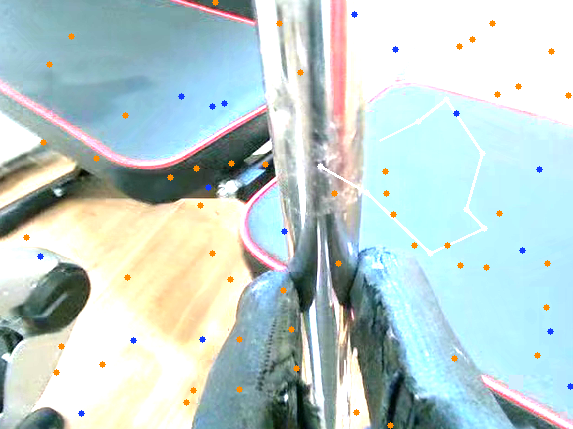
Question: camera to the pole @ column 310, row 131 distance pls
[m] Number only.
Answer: 0.066

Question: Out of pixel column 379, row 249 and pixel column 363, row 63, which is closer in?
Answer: pixel column 363, row 63

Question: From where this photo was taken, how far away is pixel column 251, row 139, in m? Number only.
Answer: 0.323

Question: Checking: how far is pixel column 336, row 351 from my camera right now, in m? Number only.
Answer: 0.099

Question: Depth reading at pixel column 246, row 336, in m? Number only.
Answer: 0.068

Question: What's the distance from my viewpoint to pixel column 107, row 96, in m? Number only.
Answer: 0.319

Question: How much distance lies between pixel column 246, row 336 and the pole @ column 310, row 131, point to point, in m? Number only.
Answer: 0.039

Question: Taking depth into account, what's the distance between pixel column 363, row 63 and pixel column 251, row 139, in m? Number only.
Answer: 0.265

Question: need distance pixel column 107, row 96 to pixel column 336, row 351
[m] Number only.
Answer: 0.309

